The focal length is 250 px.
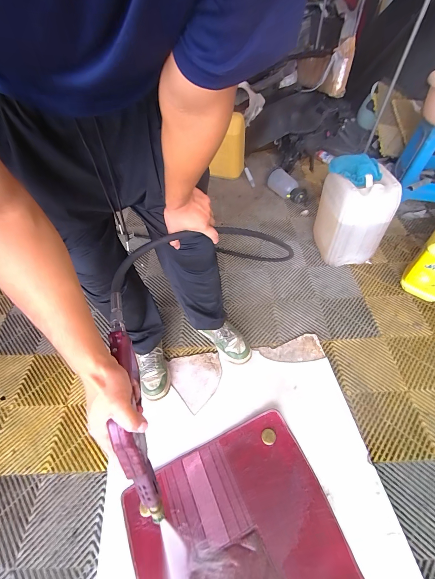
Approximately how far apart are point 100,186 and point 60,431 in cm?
83.8

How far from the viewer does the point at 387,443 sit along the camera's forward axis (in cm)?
79.8

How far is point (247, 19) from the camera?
217mm

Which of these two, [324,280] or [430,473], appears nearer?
[430,473]

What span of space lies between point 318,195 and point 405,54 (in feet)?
2.43

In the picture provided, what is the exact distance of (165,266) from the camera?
0.81 meters

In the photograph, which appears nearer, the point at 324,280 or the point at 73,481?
the point at 73,481

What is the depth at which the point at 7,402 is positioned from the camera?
0.94 meters

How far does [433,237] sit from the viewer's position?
103.8cm

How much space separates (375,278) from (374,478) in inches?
33.19

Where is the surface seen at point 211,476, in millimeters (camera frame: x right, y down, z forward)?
(-17, 550, 748)

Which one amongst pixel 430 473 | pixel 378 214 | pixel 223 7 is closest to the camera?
pixel 223 7

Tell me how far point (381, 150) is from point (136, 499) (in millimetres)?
2151

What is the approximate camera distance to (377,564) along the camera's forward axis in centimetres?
62.3

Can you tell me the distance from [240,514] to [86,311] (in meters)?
0.71

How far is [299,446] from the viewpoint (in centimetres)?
78.7

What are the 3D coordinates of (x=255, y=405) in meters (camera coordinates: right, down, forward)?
(0.131, 0.397, 0.871)

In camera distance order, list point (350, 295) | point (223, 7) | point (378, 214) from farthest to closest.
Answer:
point (350, 295) → point (378, 214) → point (223, 7)

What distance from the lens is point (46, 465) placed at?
811 millimetres

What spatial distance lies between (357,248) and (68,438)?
1.35 metres

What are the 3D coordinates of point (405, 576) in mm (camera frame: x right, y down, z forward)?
(450, 689, 610)

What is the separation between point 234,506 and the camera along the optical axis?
2.313 feet

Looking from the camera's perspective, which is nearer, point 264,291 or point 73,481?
point 73,481
